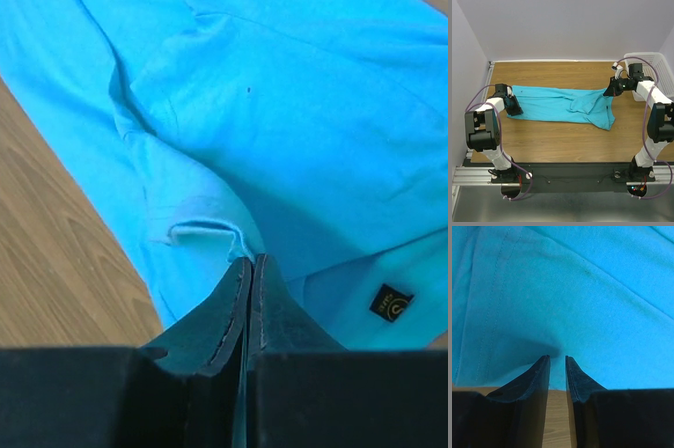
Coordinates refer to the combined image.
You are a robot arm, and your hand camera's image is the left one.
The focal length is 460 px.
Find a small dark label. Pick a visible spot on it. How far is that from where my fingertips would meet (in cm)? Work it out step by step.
Where the fingertips would meet: pixel (256, 266), depth ≈ 14.9 cm
Small dark label: pixel (391, 304), depth ≈ 23.8 cm
Forward = object depth − fingertip depth = 23.8 − 14.9 = 8.9 cm
Right of the fingertips ≈ 6.8 cm
Down from the fingertips ≈ 3.1 cm
Distance = √(forward² + right² + down²) = √(8.9² + 6.8² + 3.1²) = 11.6 cm
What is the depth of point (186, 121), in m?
0.295
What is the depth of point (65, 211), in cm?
36.7
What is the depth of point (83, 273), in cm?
35.9
